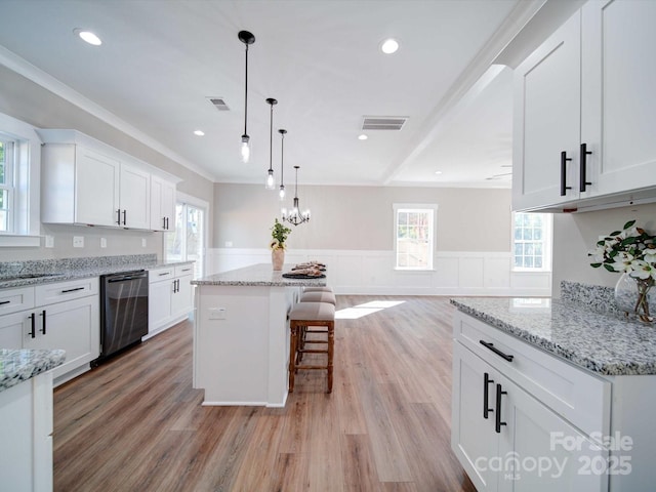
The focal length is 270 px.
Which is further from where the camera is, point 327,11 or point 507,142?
point 507,142

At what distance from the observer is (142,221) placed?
140 inches

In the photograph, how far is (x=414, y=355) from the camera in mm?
3012

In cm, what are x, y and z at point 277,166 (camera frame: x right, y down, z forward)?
(-100, -156, 535)

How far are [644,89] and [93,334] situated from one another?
3.93 meters

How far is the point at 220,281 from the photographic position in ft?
6.64

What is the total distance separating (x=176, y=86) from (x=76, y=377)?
2.87 meters

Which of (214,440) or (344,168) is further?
(344,168)

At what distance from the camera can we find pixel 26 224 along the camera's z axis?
2432 mm

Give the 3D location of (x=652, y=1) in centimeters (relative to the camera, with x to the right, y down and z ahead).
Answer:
(106, -80, 89)

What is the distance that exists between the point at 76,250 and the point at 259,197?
3923mm

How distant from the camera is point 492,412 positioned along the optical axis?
3.72ft

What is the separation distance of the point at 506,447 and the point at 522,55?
2.13 meters

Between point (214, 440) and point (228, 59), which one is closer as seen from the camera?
point (214, 440)

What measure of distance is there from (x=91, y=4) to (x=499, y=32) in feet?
9.19

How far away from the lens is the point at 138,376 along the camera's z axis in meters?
2.47

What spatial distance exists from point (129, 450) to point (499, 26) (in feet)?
11.9

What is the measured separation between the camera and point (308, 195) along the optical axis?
6477mm

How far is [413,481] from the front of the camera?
1417mm

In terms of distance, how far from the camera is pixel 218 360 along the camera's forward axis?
80.8 inches

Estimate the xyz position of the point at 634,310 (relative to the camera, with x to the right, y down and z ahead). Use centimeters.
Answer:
(124, 26, 110)

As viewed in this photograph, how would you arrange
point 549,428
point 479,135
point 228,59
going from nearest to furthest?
point 549,428
point 228,59
point 479,135

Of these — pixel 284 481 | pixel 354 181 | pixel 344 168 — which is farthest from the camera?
pixel 354 181
